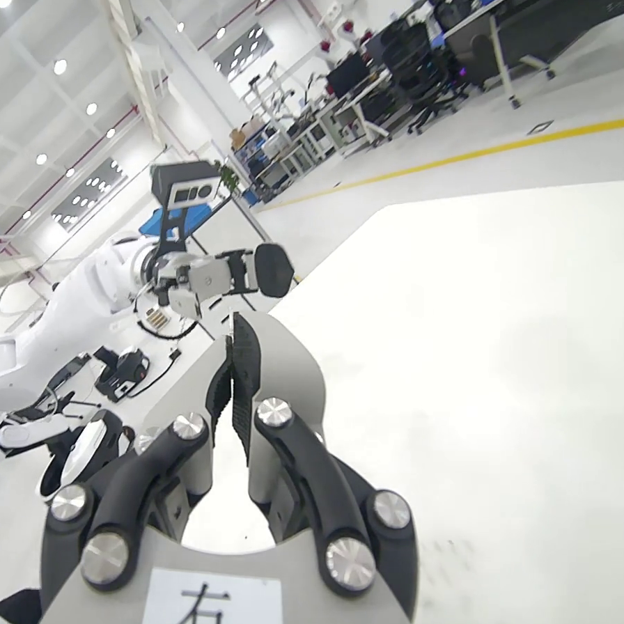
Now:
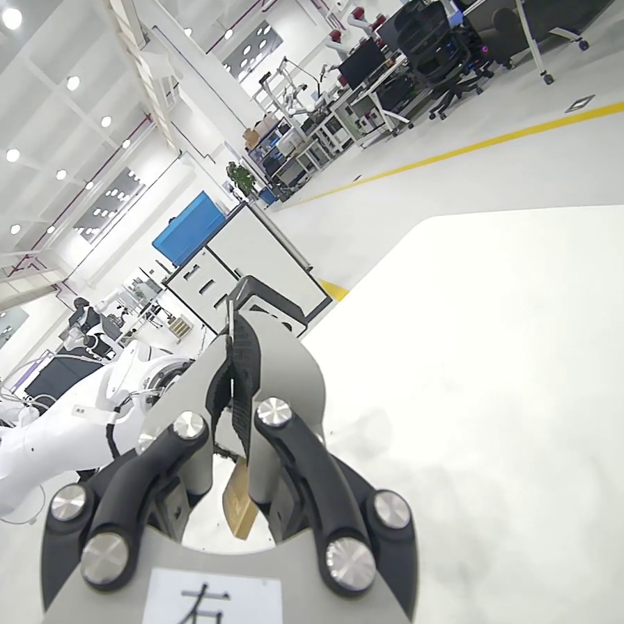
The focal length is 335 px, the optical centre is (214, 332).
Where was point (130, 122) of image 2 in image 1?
[116, 112]
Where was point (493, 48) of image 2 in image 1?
[470, 71]
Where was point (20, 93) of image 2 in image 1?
[10, 72]
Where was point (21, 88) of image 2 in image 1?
[12, 66]
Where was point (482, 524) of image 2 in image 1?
[394, 383]
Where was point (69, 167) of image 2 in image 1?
[50, 152]
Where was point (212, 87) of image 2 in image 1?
[201, 84]
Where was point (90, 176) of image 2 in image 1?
[71, 163]
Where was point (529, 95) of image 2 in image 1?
[498, 116]
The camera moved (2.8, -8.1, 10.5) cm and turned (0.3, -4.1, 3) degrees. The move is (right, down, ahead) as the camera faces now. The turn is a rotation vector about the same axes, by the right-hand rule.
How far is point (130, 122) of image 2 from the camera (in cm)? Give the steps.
Same point in image 1: (116, 112)
Lens distortion: too large to triangulate
Depth ≈ 578.4 cm
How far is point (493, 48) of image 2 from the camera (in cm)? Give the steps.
Same point in image 1: (470, 71)
Lens distortion: too large to triangulate
Depth ≈ 285.2 cm
